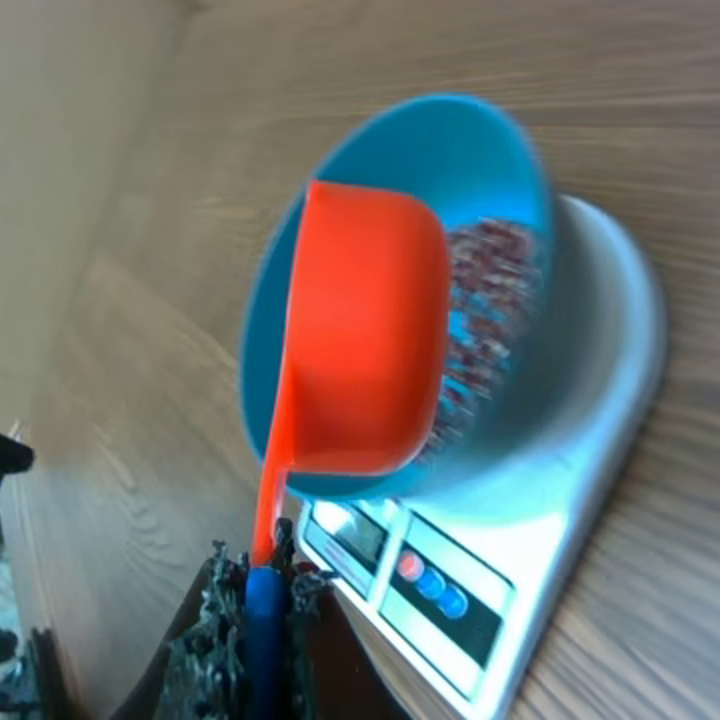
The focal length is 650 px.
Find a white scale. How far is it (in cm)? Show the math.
Location: (453, 557)
Edges: (385, 635), (661, 302)
Size in pixels = √((661 - 385)² + (635 - 302)²) = 433 px
True size ≈ 19.2 cm
Distance from the camera = focal length × true size / size in pixels = 650 × 19.2 / 433 = 28.8 cm
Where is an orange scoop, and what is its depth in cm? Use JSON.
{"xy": [369, 309], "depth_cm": 11.5}
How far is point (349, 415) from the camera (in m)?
0.117
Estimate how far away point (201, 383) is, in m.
0.574
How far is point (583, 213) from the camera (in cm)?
27.3
